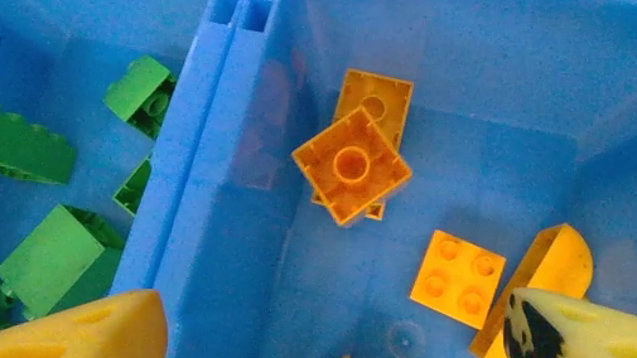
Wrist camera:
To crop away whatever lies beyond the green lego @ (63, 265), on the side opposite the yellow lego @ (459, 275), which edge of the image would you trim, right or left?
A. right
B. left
B.

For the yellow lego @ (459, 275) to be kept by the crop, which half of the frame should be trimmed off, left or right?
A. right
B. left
B.

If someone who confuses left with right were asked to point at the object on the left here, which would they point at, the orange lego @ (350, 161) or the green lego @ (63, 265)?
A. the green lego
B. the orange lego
B.

